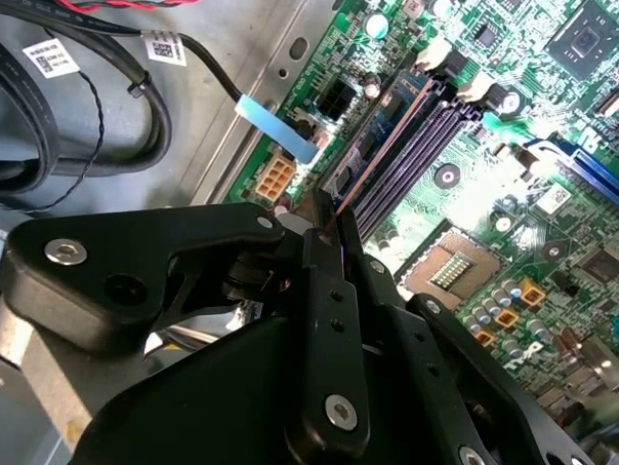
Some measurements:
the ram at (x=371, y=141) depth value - 170 millimeters
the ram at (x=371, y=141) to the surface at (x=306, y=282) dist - 92 millimeters
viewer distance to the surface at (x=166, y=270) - 76 millimeters
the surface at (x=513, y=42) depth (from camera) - 157 millimeters
